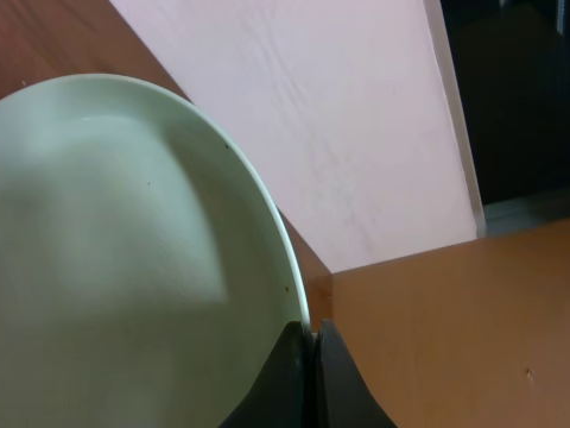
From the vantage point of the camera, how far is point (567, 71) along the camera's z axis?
1062 mm

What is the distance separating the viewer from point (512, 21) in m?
1.068

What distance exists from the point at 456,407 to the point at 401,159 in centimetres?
43.9

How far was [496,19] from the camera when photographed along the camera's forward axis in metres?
1.083

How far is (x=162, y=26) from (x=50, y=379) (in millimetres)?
466

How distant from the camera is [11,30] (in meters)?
0.363

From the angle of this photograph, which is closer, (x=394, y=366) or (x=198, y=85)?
(x=198, y=85)

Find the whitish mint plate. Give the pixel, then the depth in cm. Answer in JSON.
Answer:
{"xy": [107, 262], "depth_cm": 14.9}

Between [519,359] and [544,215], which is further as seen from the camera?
[544,215]

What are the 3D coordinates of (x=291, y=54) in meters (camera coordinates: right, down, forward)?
(0.010, -0.218, 0.525)

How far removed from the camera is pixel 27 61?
36.9cm

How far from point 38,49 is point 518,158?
1.048 metres

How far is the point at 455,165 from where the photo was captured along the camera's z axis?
686 mm

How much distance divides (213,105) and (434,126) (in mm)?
356

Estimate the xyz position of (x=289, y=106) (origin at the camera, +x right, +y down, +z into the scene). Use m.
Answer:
(0.007, -0.166, 0.594)

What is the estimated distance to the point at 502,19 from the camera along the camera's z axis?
1.076m

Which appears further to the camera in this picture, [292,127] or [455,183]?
[455,183]

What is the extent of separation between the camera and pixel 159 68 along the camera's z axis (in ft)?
1.815
